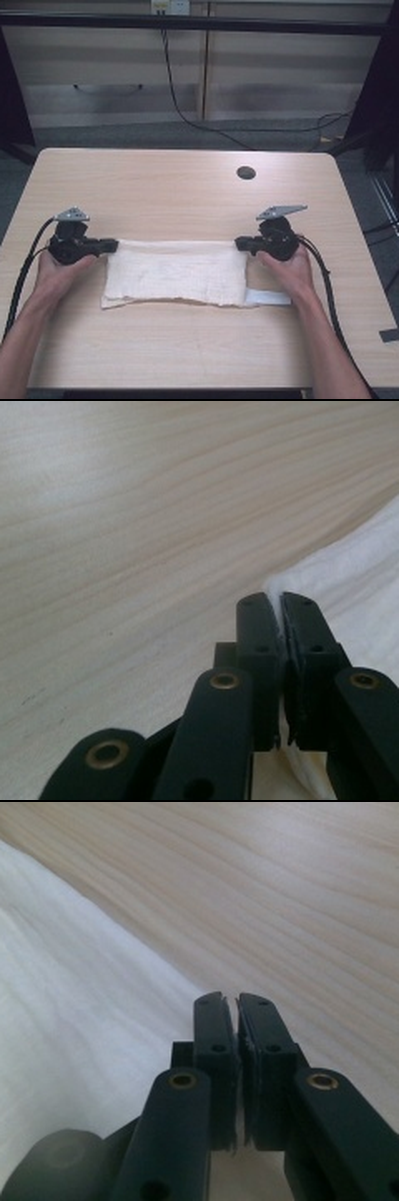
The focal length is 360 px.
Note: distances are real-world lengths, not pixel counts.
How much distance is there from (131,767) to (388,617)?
0.12 m

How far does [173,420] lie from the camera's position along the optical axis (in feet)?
0.65

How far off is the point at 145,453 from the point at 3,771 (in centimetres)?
14.2

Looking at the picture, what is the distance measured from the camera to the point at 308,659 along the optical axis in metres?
0.07

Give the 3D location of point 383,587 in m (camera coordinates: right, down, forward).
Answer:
(0.082, -0.006, 0.154)

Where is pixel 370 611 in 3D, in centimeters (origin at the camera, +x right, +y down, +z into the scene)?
(7.0, 0.4, 14.1)

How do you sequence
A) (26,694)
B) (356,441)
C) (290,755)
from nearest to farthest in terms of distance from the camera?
(290,755), (26,694), (356,441)

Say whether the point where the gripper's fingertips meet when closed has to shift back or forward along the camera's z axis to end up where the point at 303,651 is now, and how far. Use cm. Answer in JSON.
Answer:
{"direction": "back", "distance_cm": 3.5}

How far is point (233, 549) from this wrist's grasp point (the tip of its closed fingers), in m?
0.05

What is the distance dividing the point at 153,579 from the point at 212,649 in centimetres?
3.5

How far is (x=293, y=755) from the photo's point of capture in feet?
0.29

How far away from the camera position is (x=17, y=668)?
0.11 meters

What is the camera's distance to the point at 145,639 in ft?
0.41

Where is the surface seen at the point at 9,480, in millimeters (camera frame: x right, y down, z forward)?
(-76, -49, 154)

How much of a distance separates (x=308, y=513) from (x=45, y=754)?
0.482 feet

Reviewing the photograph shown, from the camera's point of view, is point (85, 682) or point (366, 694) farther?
point (85, 682)

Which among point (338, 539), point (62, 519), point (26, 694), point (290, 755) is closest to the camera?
point (290, 755)

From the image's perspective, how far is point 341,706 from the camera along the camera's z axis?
6.5 centimetres

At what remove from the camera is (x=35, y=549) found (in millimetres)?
138

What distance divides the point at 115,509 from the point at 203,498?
0.131 feet

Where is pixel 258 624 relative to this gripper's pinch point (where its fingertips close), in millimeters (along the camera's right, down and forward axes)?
(-7, -2, -22)

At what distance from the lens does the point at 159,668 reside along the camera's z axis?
12.0cm

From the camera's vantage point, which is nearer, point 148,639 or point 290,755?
point 290,755

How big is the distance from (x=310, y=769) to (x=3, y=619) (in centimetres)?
10.2

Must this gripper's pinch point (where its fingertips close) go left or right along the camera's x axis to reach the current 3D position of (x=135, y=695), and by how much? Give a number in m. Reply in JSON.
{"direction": "left", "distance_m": 0.042}

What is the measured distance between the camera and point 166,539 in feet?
0.49

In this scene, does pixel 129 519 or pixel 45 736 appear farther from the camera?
pixel 129 519
